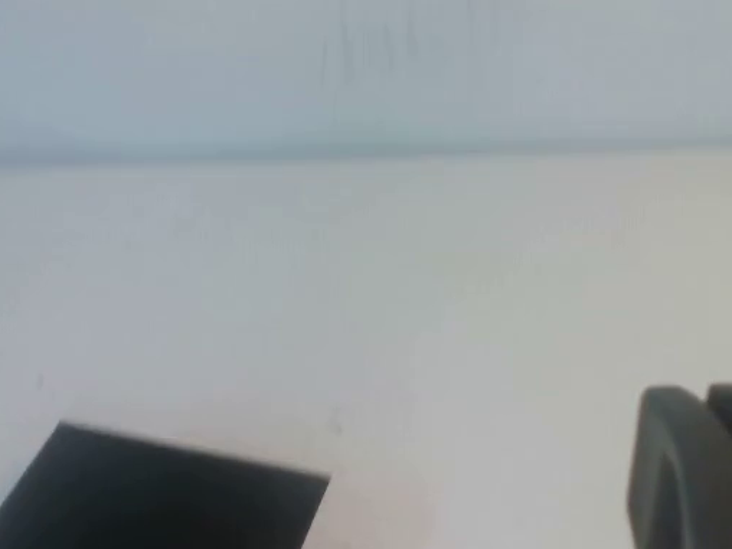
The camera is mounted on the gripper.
Question: Please tell me the depth of point <689, 342> as seen from the camera. A rough figure will do.
Answer: 22 inches.

Question: By what amount is the pale wall seen at <375, 32> deeper than point <634, 402>? A rough figure will do.
Answer: 7 inches.

Question: How far away from the viewer does point <518, 464> sit? A rough figure will do.
Answer: 20 inches.

Question: Could you estimate how far point <569, 79> is from the camera? A rough figure will do.
Answer: 29 inches.

Question: How far does the camera sit from point <490, 10>? A rough figure will do.
Answer: 27 inches.

